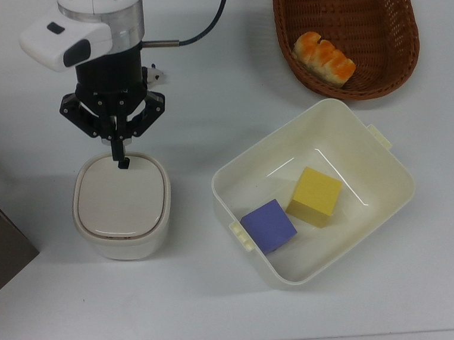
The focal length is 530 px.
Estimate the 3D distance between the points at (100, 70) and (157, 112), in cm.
10.0
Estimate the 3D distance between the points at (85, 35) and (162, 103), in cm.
15.3
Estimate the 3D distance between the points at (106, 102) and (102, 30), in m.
0.124
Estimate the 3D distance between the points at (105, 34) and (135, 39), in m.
0.041
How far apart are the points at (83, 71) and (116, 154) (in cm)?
14.7
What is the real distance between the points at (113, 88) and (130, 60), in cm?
3.7
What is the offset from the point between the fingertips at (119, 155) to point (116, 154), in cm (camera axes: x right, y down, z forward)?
-0.2, -0.2, -1.3
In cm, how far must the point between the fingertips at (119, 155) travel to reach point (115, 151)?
2.1
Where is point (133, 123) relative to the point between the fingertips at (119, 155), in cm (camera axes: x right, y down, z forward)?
2.3, -4.2, -3.4
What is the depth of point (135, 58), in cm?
58.1
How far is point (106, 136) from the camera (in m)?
0.660
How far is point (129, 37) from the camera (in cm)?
54.7
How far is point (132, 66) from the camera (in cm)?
58.1
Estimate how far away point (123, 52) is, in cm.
57.4
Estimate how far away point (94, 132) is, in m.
0.655
